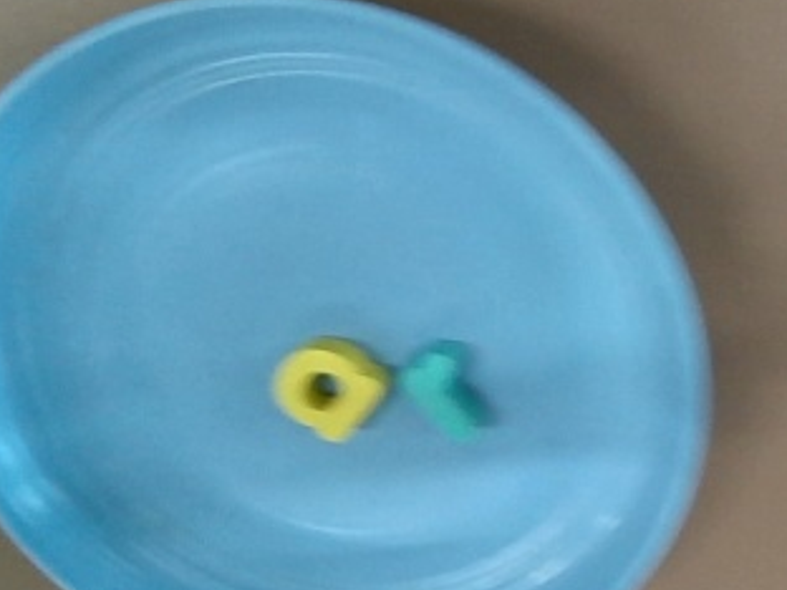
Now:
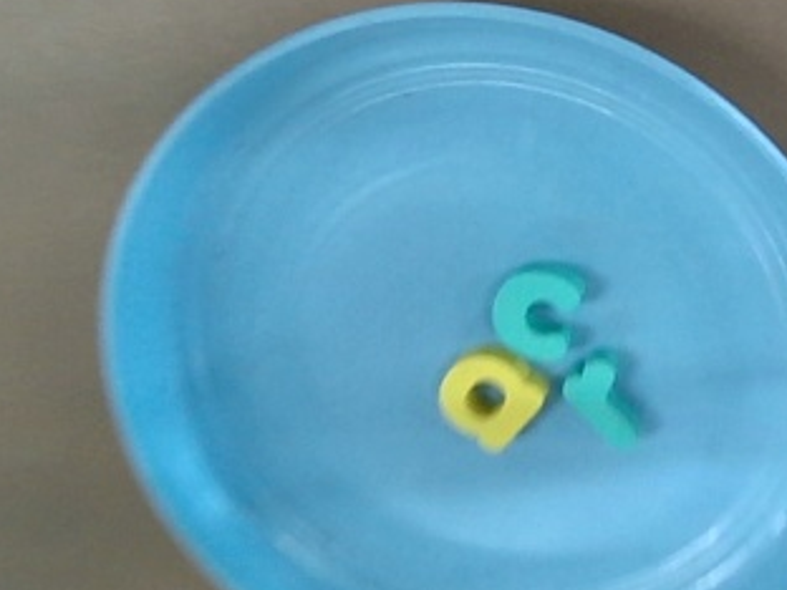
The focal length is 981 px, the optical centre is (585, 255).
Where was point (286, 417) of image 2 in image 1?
[121, 407]
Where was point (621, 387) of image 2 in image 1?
[461, 379]
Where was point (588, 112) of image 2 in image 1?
[426, 106]
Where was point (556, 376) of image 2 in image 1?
[394, 369]
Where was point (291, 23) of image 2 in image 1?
[122, 4]
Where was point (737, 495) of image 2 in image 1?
[576, 487]
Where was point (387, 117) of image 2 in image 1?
[221, 104]
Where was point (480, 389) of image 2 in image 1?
[318, 381]
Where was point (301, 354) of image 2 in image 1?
[136, 343]
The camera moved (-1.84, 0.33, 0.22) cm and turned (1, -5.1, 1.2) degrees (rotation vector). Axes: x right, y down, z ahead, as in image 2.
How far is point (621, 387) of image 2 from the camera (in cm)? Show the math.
Same point in image 1: (461, 379)
Lens distortion: small
Corrected for the turn = (461, 379) rotated by (-1, 5.1, -1.2) degrees = (552, 397)
Disparity in x = 552 − 621 = -69 px
Pixels from centre = 552 − 585 = -33 px
Depth = (focal length × move right − pixels from centre × move ahead) ÷ disparity = (981 × (-1.84) − (-33) × 0.22) ÷ (-69) = (-1805.04 − (-7.26)) ÷ (-69) = -1797.78 ÷ (-69) = 26.1 cm
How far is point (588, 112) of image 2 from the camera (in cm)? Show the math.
Same point in image 1: (426, 106)
Lens distortion: small
Corrected for the turn = (426, 106) rotated by (-1, 5.1, -1.2) degrees = (512, 127)
Disparity in x = 512 − 588 = -76 px
Pixels from centre = 512 − 585 = -73 px
Depth = (focal length × move right − pixels from centre × move ahead) ÷ disparity = (981 × (-1.84) − (-73) × 0.22) ÷ (-76) = (-1805.04 − (-16.06)) ÷ (-76) = -1788.98 ÷ (-76) = 23.5 cm
